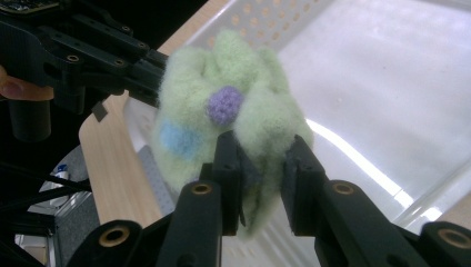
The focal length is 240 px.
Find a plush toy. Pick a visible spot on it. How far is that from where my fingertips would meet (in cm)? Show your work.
Where the fingertips would meet: pixel (254, 147), depth ≈ 11.2 cm
Plush toy: pixel (233, 111), depth ≈ 9.8 cm
Forward = object depth - fingertip depth = 9.8 - 11.2 = -1.4 cm
Right of the fingertips ≈ -0.9 cm
Down from the fingertips ≈ -1.5 cm
Total distance = √(forward² + right² + down²) = √((-1.4)² + (-0.9)² + (-1.5)²) = 2.2 cm
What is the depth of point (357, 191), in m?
0.068
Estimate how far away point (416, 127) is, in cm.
17.9
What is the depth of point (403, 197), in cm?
16.3
